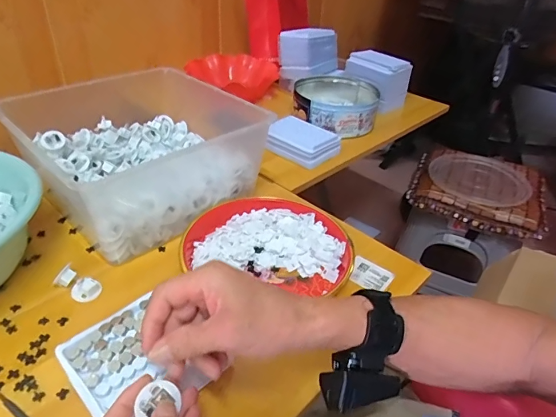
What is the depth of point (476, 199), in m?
1.006
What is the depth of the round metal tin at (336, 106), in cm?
92.8
